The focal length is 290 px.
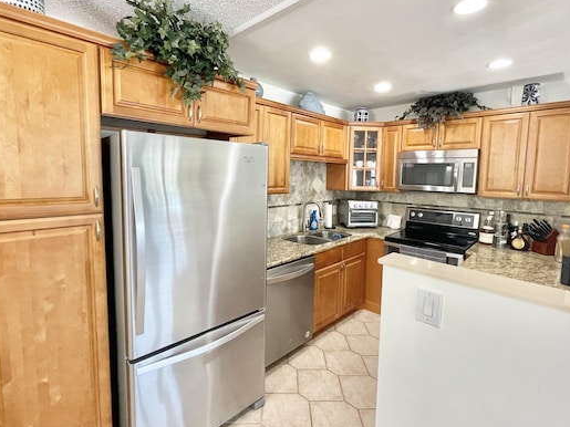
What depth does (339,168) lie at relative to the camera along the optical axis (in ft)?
11.3

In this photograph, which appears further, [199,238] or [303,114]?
[303,114]

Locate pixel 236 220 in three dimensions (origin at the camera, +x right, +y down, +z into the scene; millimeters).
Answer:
(-279, 36, 1685)

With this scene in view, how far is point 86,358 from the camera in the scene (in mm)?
1408

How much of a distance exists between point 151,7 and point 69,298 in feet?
4.54

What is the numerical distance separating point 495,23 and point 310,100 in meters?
1.62

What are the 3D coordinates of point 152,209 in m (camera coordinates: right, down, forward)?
(-0.61, -0.02, 1.35)

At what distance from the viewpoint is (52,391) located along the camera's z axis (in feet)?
4.39

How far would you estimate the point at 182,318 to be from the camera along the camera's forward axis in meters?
1.53

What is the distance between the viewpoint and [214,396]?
1750 millimetres

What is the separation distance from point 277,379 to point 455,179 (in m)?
2.43

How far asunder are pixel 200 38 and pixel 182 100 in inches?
12.7

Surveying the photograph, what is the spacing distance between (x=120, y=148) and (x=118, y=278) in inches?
24.3

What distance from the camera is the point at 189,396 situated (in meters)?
1.63

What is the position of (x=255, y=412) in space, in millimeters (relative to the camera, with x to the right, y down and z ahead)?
(-197, 1322, 2020)

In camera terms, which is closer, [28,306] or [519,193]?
[28,306]

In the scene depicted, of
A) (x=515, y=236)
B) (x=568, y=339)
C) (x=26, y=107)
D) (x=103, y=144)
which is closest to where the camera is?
(x=568, y=339)

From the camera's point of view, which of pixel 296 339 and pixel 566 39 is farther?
pixel 296 339

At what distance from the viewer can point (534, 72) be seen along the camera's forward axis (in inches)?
89.3

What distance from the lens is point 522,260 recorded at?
2.36 meters

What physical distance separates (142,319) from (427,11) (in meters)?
2.09

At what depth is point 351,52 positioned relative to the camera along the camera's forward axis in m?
1.97

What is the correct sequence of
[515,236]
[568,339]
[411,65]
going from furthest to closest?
[515,236], [411,65], [568,339]
